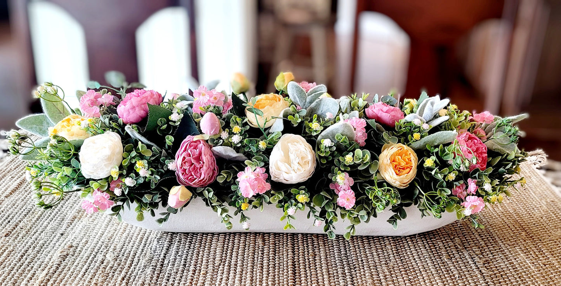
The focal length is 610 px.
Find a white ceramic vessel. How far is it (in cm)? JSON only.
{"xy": [273, 224], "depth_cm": 93.8}
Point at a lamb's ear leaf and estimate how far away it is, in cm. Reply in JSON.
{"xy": [435, 139], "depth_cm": 84.5}
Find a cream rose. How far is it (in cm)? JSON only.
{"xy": [292, 160], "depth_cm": 80.8}
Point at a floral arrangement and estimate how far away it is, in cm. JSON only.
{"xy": [266, 153], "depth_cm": 85.8}
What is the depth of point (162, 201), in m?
0.87
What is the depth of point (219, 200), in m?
0.87
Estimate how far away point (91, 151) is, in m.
0.81
